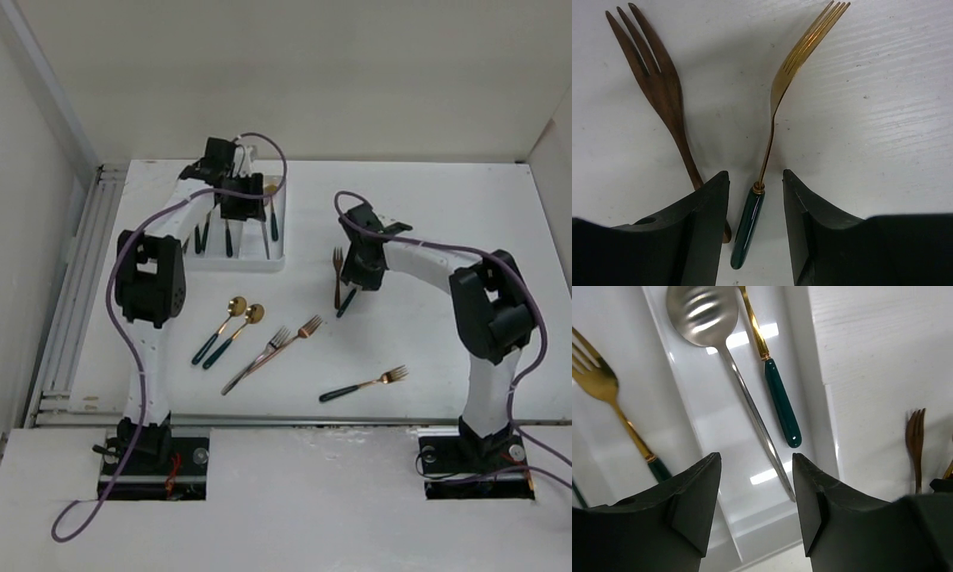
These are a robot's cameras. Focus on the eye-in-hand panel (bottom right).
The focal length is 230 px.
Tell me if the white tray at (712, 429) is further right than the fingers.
no

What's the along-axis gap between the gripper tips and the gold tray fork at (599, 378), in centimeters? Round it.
5 centimeters

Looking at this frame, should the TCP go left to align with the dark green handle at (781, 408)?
no

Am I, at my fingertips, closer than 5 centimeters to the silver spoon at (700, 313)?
no

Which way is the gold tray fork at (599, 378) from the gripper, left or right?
left

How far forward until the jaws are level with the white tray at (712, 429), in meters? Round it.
0.04 meters

